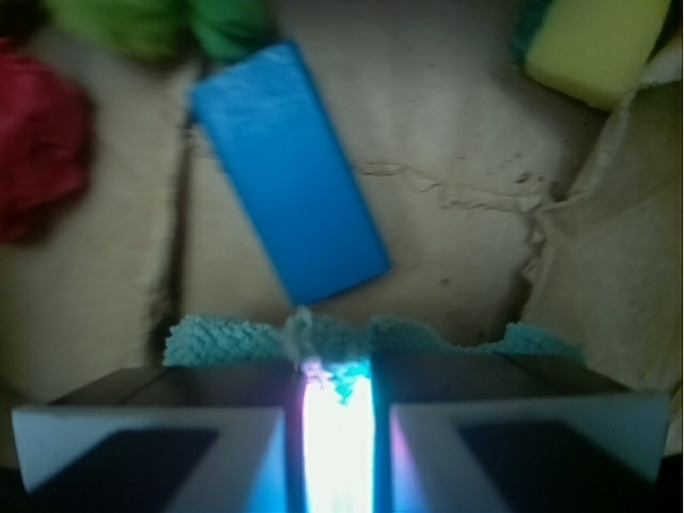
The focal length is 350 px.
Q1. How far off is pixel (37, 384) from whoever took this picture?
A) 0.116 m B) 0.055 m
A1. A) 0.116 m

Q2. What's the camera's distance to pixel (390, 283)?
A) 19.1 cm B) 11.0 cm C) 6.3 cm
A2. B) 11.0 cm

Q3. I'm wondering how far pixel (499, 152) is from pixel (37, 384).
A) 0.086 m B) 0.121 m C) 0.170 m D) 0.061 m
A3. C) 0.170 m

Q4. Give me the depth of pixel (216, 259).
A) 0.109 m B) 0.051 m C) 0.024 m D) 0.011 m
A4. A) 0.109 m

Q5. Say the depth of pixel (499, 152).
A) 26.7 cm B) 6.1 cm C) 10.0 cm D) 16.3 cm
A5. C) 10.0 cm

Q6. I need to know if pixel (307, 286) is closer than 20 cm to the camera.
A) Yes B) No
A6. A) Yes

